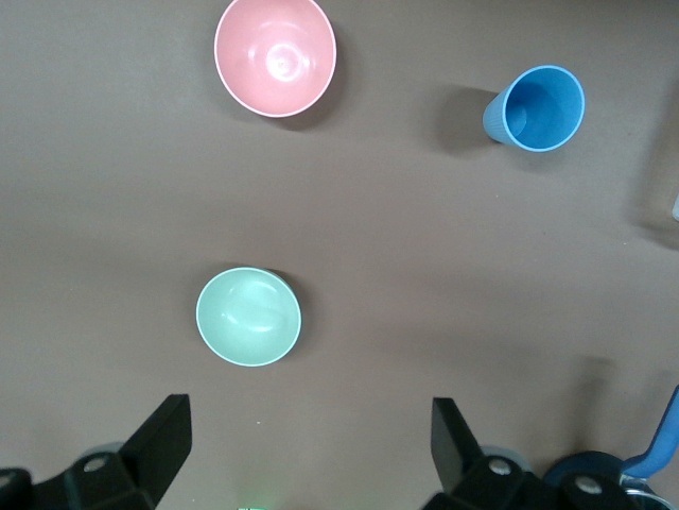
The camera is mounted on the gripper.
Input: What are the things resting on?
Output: A plain greyish-brown surface.
Input: what depth is point [651, 46] at
Round it.
Output: 49 centimeters.
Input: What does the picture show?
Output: A pink bowl, a mint green bowl and a blue cup sit on a plain greyish surface, with black gripper fingers and part of a blue-handled object at the bottom.
Input: Give me the depth of the table seen at [306, 441]. Round it.
Output: 63 centimeters.
Input: What is the true 3D distance from point [620, 341] to the table seen at [306, 441]? Round it.
Output: 49 centimeters.
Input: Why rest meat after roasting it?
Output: Resting helps the meat keep its juices when it's cut.
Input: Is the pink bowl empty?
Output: Yes, it's empty.
